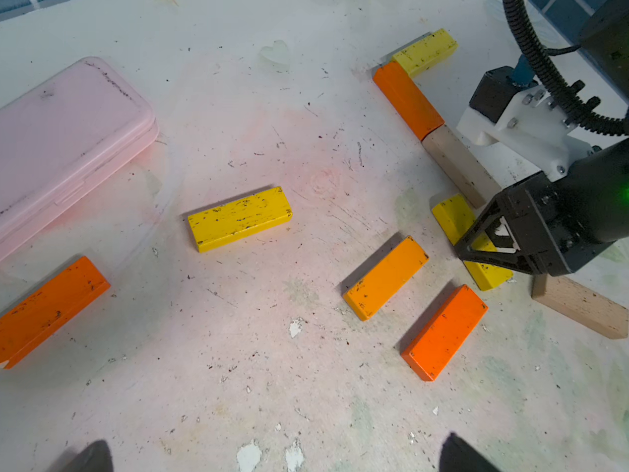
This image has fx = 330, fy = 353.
<question>What's the distance between the yellow block seen at x=258, y=212 and the yellow bar seen at x=453, y=214?</question>
<answer>Approximately 0.192 meters</answer>
<question>What width must the gripper clear to close on the yellow block seen at x=258, y=212?</question>
<answer>Approximately 0.031 meters</answer>
<question>Let me know the length of the yellow block seen at x=258, y=212.</question>
<answer>Approximately 0.087 meters</answer>
<question>Which is nearer to us in this shot, the orange bar seen at x=16, y=334 or the yellow bar seen at x=453, y=214?</question>
<answer>The orange bar</answer>
